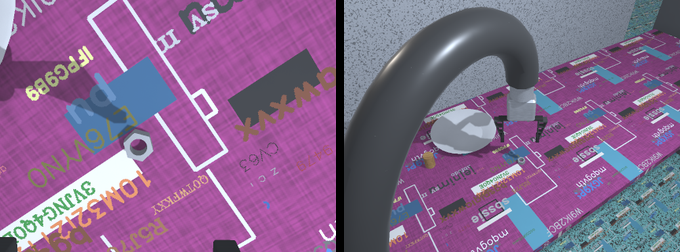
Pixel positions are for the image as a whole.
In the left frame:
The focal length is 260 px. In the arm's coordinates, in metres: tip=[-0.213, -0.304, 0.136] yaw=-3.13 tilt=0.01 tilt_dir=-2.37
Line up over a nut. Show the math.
Nut: at (138, 153)
Going straight down, the gripper lands at: (129, 155)
Gap right in the image ≈ 0.007 m
Gap up in the image ≈ 0.005 m
Image right, in the arm's axes = (cos(yaw), sin(yaw)) = (cos(-3.13), sin(-3.13)) = (-1.000, -0.012)
Image up, in the arm's axes = (-sin(yaw), cos(yaw)) = (0.012, -1.000)
Move = gap right * image right + gap up * image up = 0.007 * (-1.000, -0.012) + 0.005 * (0.012, -1.000) = (-0.007, -0.005) m
Goal = tip + move = (-0.213, -0.304) + (-0.007, -0.005) = (-0.220, -0.309) m
Length of the move = sqrt((-0.007)^2 + (-0.005)^2) = 0.009 m
Lined up already (within 0.02 m)? 0.009 < 0.02, so yes
